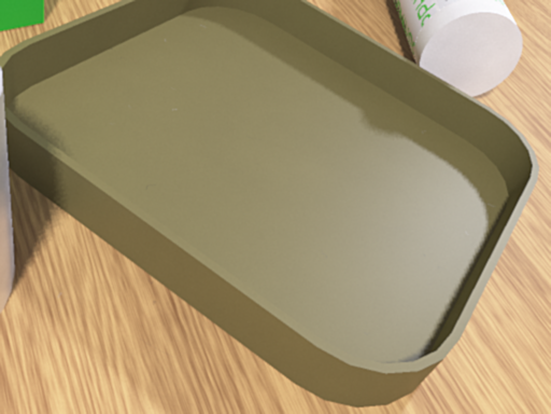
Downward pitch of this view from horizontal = 45°
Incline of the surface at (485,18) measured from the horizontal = 90°
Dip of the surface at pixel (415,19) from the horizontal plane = 88°
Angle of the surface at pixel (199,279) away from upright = 0°
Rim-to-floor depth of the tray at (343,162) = 2.3 cm
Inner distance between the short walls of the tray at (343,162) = 20.6 cm
